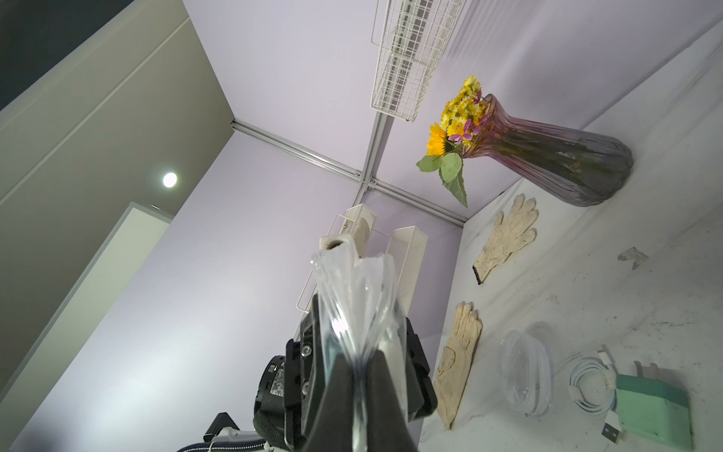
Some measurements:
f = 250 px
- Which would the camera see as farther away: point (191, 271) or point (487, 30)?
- I'd go with point (191, 271).
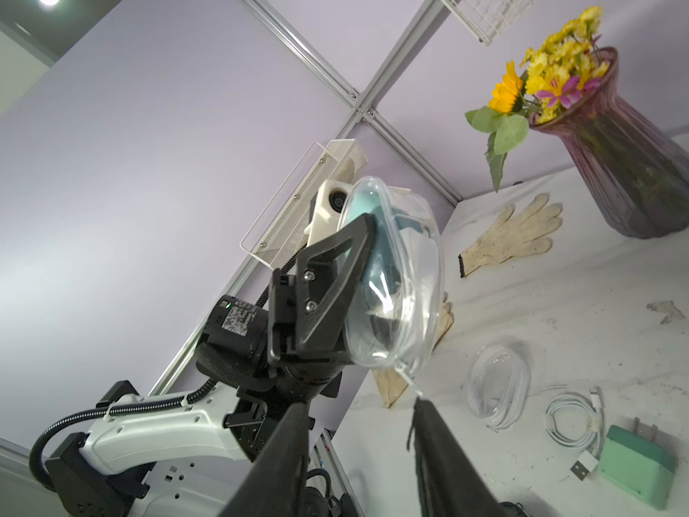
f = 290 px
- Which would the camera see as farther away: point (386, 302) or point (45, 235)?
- I'd go with point (45, 235).
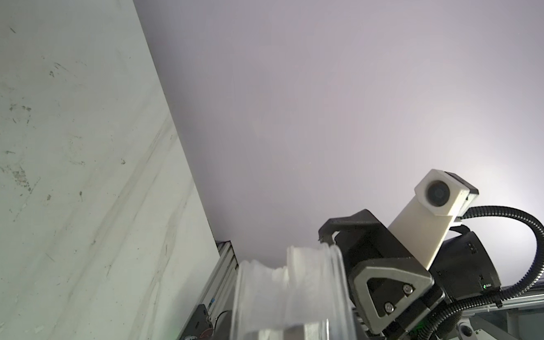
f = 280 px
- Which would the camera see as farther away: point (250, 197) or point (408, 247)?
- I'd go with point (250, 197).
